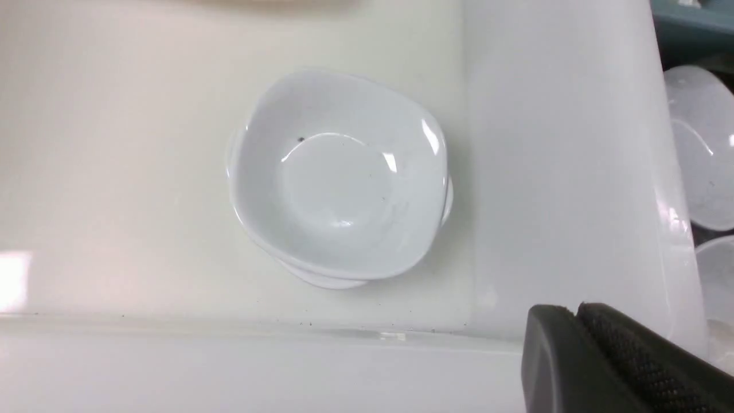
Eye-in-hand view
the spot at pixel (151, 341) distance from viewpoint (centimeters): 15.7
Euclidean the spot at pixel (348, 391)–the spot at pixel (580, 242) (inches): 5.9
